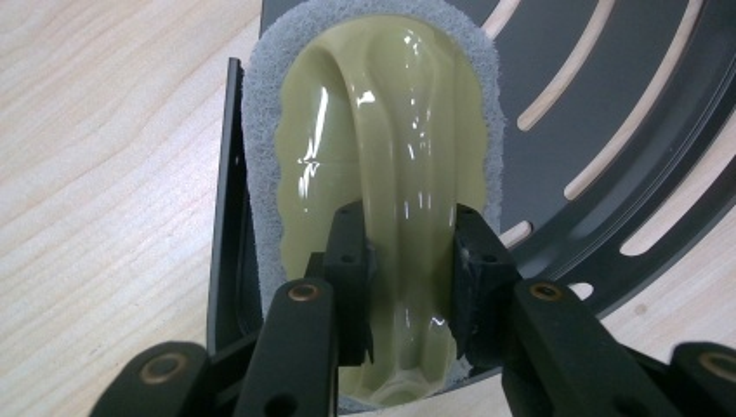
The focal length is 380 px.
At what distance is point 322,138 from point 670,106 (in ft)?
0.575

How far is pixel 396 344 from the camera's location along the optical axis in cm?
9.3

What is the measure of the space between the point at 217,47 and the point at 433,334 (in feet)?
0.459

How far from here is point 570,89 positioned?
0.171 m

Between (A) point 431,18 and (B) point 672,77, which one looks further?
(B) point 672,77

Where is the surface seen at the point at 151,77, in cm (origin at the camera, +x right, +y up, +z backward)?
(-9.0, 5.4, -15.5)

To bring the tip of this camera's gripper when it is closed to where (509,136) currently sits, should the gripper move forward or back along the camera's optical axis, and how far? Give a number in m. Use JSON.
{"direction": "forward", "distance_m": 0.058}

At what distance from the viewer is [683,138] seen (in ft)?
0.578

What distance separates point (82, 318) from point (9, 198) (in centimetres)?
5.8

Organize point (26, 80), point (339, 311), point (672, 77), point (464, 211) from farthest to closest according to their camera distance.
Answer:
point (672, 77) > point (26, 80) > point (464, 211) > point (339, 311)

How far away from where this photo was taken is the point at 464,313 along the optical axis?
8.2cm

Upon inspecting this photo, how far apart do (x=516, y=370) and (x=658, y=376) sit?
0.074 ft

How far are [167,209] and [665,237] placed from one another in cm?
20.9

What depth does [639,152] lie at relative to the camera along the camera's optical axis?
0.580 feet

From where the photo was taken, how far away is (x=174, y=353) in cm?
5.9

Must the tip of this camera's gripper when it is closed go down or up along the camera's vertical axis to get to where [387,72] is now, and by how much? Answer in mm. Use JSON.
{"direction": "up", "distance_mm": 39}

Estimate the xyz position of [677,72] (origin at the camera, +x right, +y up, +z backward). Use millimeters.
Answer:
(144, 64, -174)

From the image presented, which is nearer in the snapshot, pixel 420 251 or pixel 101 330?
pixel 420 251

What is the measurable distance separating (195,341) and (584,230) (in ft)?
0.619

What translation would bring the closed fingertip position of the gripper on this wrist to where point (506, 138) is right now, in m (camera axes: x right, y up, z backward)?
(0.053, 0.040, -0.058)

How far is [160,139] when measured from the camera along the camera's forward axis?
0.158 metres

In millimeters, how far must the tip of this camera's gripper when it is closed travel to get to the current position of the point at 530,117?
99

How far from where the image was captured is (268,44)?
10.0 cm

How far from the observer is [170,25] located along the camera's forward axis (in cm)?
15.3

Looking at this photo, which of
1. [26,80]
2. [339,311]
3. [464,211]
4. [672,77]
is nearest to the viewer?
[339,311]

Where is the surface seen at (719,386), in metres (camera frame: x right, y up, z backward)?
(0.049, -0.025, -0.053)

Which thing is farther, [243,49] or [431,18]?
[243,49]
